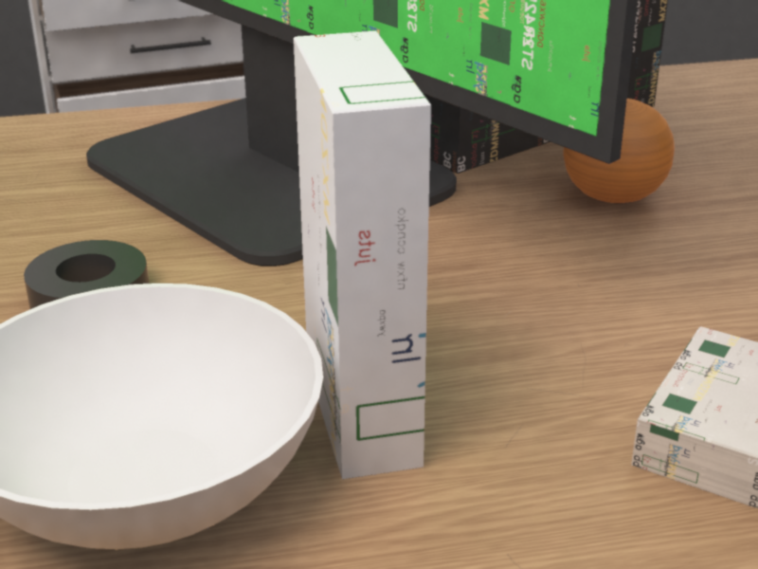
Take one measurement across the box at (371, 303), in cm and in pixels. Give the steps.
Physical size ≈ 18.9 cm
Endpoints: (360, 32), (379, 473)
Apparent size = √((379 - 360)² + (473 - 32)²) = 441 px
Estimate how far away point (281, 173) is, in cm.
74.1
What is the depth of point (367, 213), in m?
0.426
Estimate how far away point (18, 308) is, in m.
0.613
